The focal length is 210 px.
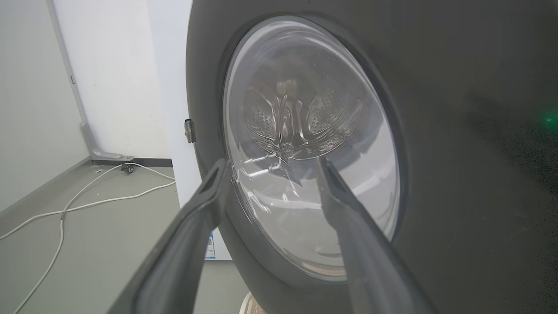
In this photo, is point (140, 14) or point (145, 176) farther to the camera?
point (145, 176)

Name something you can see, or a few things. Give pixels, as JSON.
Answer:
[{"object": "door glass", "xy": [305, 100]}]

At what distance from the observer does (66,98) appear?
37.36 inches

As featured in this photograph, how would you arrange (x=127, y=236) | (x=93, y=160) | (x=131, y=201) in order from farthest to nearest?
1. (x=93, y=160)
2. (x=131, y=201)
3. (x=127, y=236)

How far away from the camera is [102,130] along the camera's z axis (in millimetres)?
1069

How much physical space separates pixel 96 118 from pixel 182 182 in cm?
88.7

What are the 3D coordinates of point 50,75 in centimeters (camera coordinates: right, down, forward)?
(-96.8, -32.4, 85.8)

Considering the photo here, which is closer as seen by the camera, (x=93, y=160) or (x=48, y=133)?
(x=48, y=133)

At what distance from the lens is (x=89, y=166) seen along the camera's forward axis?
1.13 metres

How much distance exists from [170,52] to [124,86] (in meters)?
0.78

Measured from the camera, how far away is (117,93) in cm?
98.8

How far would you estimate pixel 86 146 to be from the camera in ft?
3.56

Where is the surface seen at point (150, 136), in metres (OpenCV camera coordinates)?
(-0.655, -0.073, 1.093)

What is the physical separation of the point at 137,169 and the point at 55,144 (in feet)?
1.19

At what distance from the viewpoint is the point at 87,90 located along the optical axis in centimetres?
98.3

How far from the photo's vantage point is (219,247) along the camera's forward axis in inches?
24.22

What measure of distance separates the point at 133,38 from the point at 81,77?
33.9cm

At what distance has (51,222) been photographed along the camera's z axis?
782 millimetres
